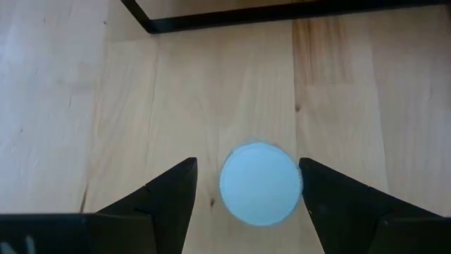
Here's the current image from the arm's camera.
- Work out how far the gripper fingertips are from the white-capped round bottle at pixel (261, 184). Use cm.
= 4
